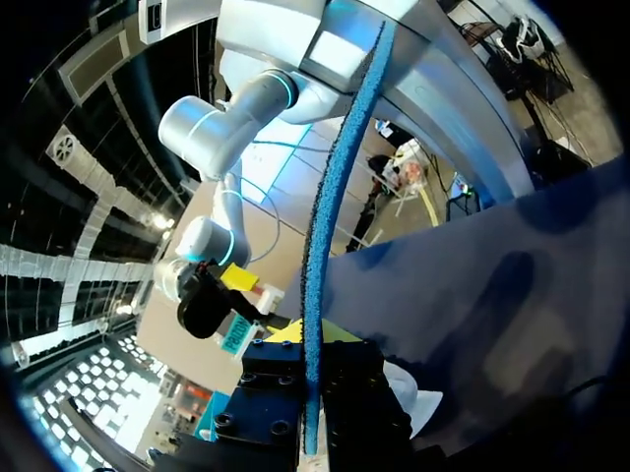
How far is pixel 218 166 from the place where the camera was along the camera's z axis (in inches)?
13.41

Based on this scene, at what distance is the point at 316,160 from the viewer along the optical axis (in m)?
2.44

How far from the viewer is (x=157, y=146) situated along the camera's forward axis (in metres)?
3.60

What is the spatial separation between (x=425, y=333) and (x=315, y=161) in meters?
2.46

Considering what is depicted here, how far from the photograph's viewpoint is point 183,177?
5.22 m

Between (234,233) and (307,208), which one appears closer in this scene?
(234,233)

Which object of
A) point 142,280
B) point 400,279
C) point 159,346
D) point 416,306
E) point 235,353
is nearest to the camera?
point 416,306

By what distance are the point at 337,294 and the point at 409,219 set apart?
4.944 feet

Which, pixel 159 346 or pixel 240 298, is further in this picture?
pixel 159 346

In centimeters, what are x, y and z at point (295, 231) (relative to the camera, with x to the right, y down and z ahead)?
(-19.3, -10.0, 225.5)

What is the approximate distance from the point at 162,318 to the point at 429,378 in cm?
265.2

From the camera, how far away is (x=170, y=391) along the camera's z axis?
252.7 cm

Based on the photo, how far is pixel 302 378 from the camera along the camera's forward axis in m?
0.07

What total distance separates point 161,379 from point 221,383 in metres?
2.11

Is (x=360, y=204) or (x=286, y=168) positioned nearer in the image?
(x=286, y=168)

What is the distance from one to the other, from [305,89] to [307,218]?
1.93 m

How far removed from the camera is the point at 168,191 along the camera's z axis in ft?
16.41

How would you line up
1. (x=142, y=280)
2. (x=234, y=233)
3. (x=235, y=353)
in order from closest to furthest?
(x=234, y=233), (x=235, y=353), (x=142, y=280)

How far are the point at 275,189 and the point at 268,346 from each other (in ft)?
7.49

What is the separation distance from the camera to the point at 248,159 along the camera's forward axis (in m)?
1.77

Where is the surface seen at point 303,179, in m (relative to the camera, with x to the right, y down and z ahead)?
(-0.117, -0.725, 2.385)

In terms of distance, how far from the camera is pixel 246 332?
1.58 m

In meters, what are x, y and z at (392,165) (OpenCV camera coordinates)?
(0.905, -0.865, 2.168)
